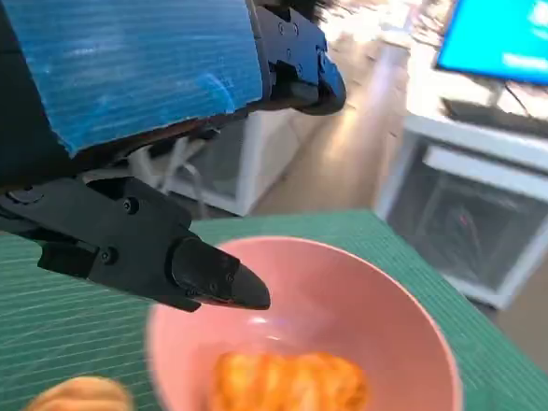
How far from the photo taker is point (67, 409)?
0.679 ft

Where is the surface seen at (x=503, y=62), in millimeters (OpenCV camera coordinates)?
(654, -408, 1040)

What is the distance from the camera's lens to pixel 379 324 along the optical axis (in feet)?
0.97

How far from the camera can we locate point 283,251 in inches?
12.65

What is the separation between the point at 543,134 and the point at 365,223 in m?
0.79

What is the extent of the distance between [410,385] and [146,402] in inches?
7.58

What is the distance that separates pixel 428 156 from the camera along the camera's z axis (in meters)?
1.07

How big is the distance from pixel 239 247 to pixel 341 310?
10.6 centimetres

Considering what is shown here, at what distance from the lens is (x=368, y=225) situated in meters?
0.56

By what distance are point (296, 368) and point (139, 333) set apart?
0.15 metres

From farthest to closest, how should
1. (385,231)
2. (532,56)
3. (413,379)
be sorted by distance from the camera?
(532,56)
(385,231)
(413,379)

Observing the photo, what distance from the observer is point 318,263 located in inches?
12.82

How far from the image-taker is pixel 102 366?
288 millimetres

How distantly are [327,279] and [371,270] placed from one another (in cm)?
4.0

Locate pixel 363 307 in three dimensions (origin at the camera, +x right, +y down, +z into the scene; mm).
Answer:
(76, 86, 309)

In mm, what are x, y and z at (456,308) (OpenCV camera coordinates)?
(217, 122, 432)

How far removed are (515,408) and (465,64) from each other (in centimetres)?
100.0

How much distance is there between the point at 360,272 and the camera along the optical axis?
1.028 ft

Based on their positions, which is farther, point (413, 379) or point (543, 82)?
point (543, 82)

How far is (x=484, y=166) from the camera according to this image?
1.02 m

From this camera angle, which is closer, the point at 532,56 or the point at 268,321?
the point at 268,321

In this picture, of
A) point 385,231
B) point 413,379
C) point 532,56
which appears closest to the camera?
point 413,379
